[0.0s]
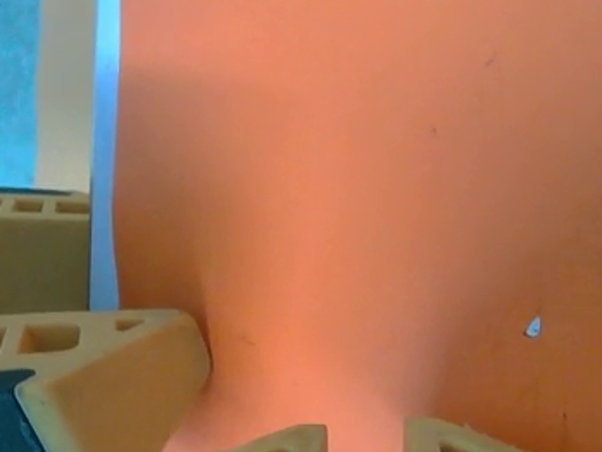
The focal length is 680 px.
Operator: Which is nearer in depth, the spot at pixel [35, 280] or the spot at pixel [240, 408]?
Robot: Should be the spot at pixel [240, 408].
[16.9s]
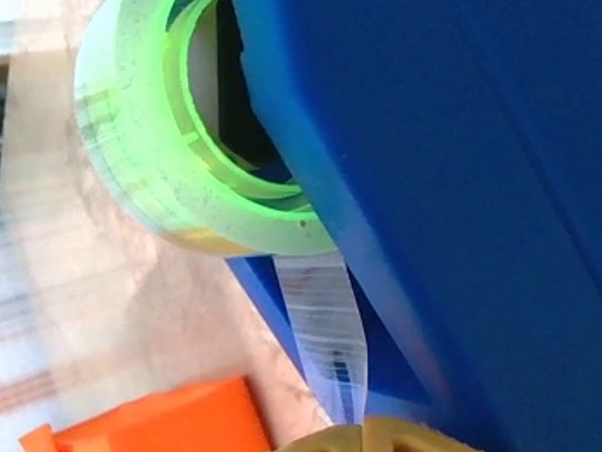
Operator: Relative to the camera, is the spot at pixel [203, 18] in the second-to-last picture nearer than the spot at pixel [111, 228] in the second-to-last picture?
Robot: yes
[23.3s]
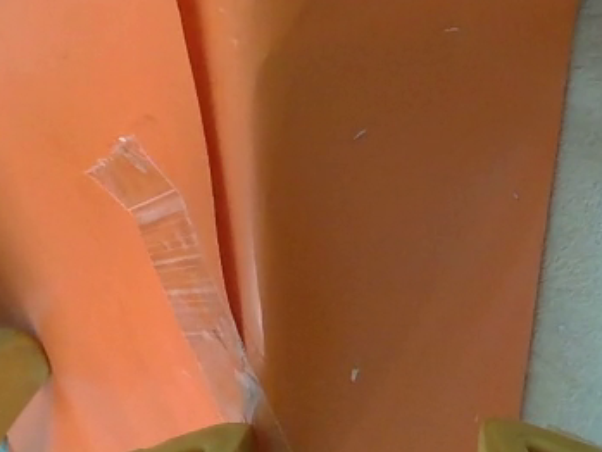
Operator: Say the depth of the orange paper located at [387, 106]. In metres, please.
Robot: Maybe 0.09 m.
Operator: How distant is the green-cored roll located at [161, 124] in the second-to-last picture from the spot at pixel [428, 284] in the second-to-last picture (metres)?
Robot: Estimated: 0.04 m.
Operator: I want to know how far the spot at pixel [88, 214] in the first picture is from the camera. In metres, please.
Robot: 0.19 m, roughly.
